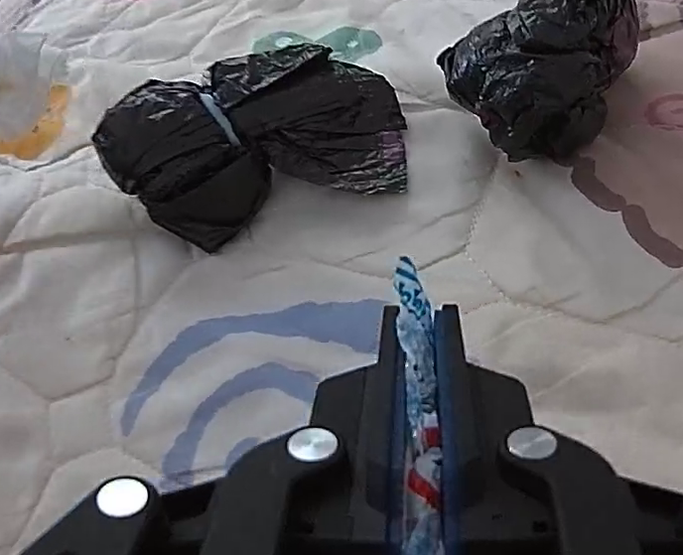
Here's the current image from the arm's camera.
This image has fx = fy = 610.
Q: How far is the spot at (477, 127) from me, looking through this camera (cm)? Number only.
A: 23.9
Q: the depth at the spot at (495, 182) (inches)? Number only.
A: 8.6
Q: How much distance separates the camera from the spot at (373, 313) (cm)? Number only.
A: 19.8
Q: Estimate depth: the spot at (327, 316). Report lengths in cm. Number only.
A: 20.2
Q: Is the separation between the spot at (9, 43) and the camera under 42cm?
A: yes
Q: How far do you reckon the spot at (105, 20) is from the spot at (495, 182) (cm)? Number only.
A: 31.4
